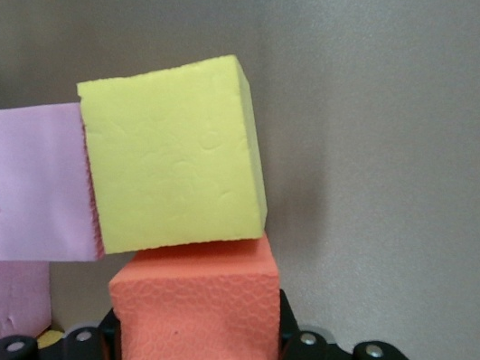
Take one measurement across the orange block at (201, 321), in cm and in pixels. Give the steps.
Actual span ~ 5.4 cm
Opposite edges: (122, 331), (279, 313)
Apparent span = sqrt((279 - 122)**2 + (331 - 313)**2) = 158 px
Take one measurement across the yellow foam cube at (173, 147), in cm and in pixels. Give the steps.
Actual span ~ 6.0 cm
Opposite edges: (161, 71), (188, 242)
Apparent span = sqrt((188 - 161)**2 + (242 - 71)**2) = 173 px
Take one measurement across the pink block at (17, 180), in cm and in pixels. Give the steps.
Actual span ~ 5.7 cm
Opposite edges: (12, 109), (24, 260)
Apparent span = sqrt((24 - 12)**2 + (260 - 109)**2) = 151 px
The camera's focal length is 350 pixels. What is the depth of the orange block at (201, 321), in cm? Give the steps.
Depth = focal length * actual span / apparent span = 350 * 5.4 / 158 = 12.0 cm
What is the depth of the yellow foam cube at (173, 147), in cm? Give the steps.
Depth = focal length * actual span / apparent span = 350 * 6.0 / 173 = 12.1 cm
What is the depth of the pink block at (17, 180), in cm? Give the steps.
Depth = focal length * actual span / apparent span = 350 * 5.7 / 151 = 13.2 cm
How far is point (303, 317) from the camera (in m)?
0.184
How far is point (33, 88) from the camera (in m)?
0.190
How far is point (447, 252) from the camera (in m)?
0.171
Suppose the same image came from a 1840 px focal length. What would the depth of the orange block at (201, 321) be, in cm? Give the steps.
Depth = focal length * actual span / apparent span = 1840 * 5.4 / 158 = 62.9 cm
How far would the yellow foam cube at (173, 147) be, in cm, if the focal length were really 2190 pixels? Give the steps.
Depth = focal length * actual span / apparent span = 2190 * 6.0 / 173 = 76.0 cm
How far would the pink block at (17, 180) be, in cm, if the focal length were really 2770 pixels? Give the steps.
Depth = focal length * actual span / apparent span = 2770 * 5.7 / 151 = 104.6 cm
